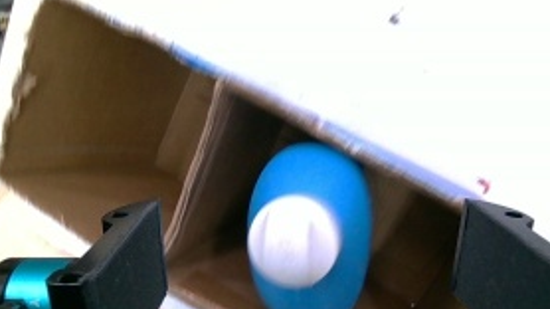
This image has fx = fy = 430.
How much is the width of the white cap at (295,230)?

3.2 cm.

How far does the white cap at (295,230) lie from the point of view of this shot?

14.6 cm.

